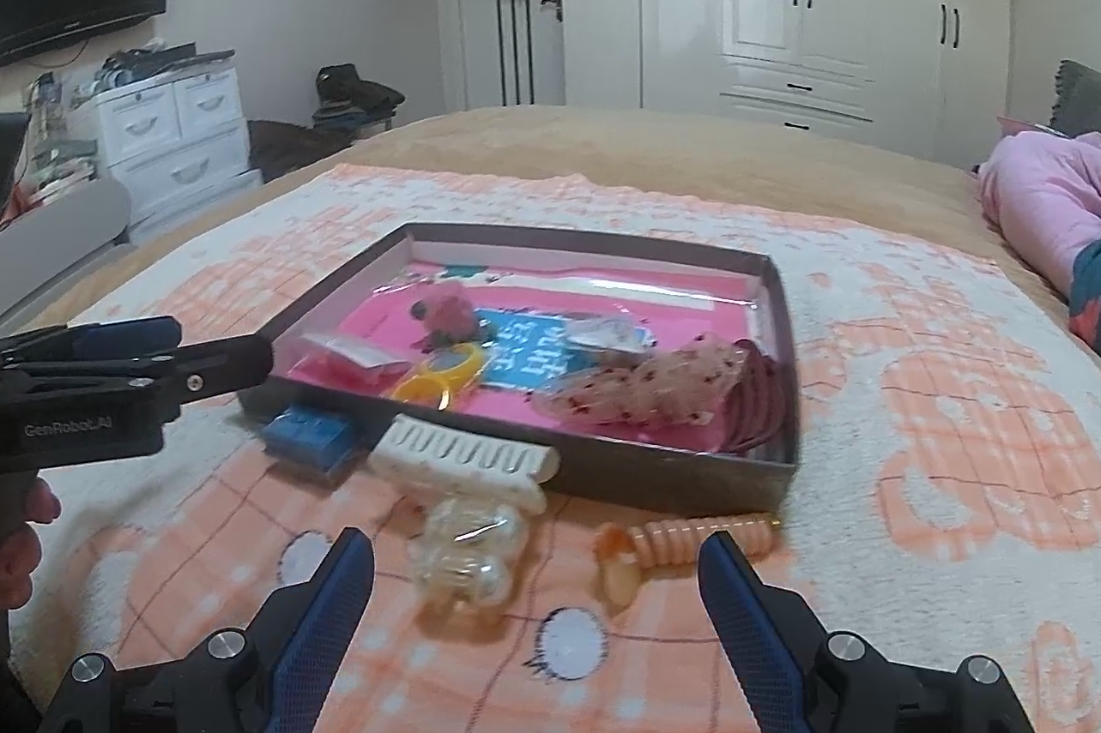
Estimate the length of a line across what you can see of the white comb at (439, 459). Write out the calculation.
True size ~ 6.9 cm
Edge pixels: (376, 445), (541, 482)
Apparent size = sqrt((541 - 376)**2 + (482 - 445)**2) = 169 px
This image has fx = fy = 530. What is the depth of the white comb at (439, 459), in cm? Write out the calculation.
Distance from the camera = focal length * true size / apparent size = 530 * 6.9 / 169 = 21.6 cm
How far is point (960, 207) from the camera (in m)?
0.764
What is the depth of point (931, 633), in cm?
14.8
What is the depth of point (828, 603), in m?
0.170
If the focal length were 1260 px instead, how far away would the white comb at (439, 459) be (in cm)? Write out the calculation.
Distance from the camera = focal length * true size / apparent size = 1260 * 6.9 / 169 = 51.4 cm
